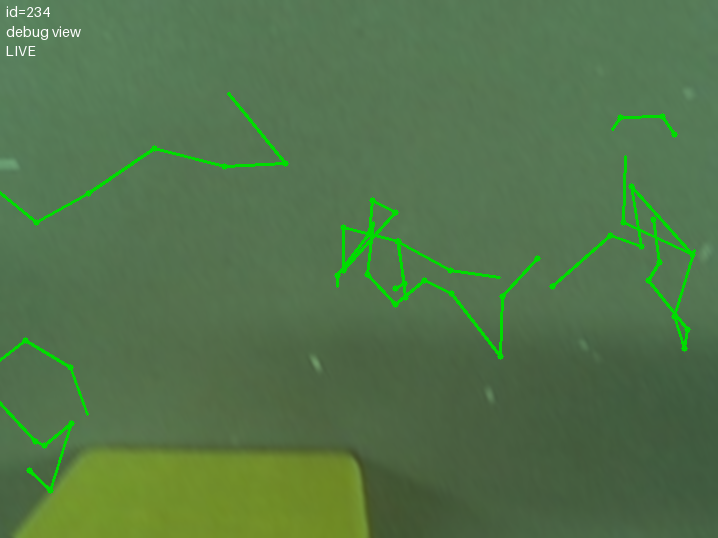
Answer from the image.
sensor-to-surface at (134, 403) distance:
0.176 m
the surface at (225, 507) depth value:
0.150 m
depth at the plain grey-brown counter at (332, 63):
0.170 m
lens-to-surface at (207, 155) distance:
0.171 m
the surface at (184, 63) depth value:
0.170 m
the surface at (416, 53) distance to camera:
0.170 m
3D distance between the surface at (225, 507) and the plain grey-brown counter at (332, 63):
0.074 m
